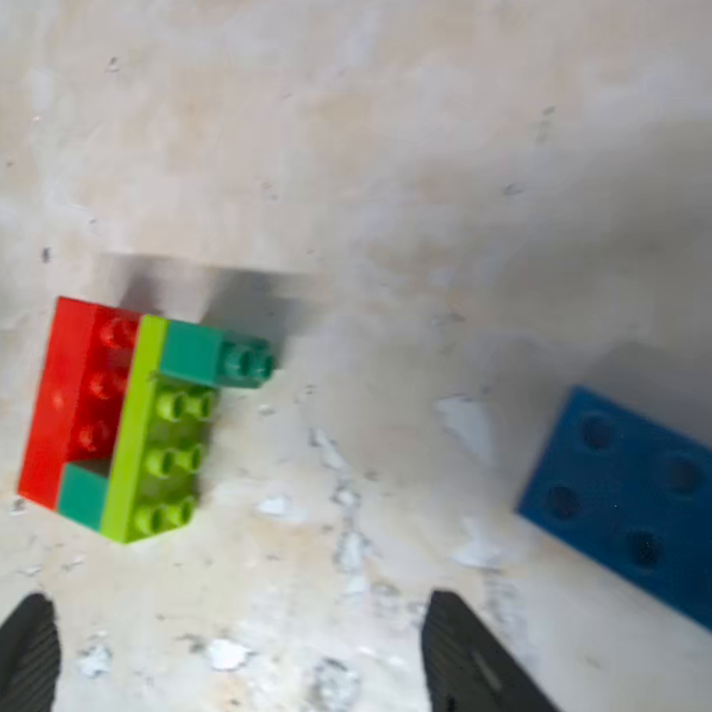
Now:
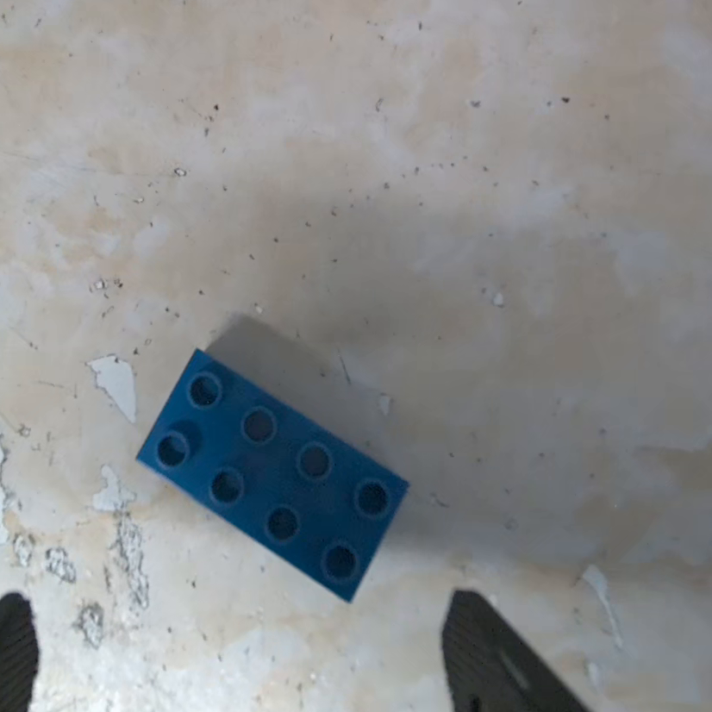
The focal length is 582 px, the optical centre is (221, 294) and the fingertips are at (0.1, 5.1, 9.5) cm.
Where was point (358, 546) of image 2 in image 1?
out of view
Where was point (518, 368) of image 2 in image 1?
out of view
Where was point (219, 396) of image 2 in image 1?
[617, 439]
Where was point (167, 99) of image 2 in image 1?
[488, 115]
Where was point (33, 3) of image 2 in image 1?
[335, 56]
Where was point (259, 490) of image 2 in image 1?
[691, 556]
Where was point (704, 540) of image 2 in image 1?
out of view
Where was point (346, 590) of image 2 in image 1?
out of view
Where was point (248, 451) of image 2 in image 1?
[667, 506]
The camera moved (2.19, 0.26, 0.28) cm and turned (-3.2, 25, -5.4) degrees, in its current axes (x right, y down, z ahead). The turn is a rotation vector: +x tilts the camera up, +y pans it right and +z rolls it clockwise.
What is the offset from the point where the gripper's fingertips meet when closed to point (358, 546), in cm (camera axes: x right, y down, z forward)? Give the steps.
In image 1: out of view, so can't triangulate
Depth ≈ 14.2 cm
Right of the camera ≈ 3.3 cm
Down from the camera ≈ 5.7 cm
From the fingertips = (right, down, depth) − fingertips = (3.3, 5.7, 14.2) − (0.1, 5.1, 9.5) = (3.2, 0.6, 4.7) cm
Between the fingers? no
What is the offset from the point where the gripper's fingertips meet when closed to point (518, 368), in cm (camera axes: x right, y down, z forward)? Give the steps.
In image 1: out of view, so can't triangulate
Depth ≈ 16.4 cm
Right of the camera = (x − centre x) × depth / focal length = (518 − 221) × 16.4 / 582 = 8.4 cm
Down from the camera = (y − centre y) × depth / focal length = (368 − 294) × 16.4 / 582 = 2.1 cm
From the fingertips = (right, down, depth) − fingertips = (8.4, 2.1, 16.4) − (0.1, 5.1, 9.5) = (8.3, -3.0, 6.9) cm
Between the fingers? no
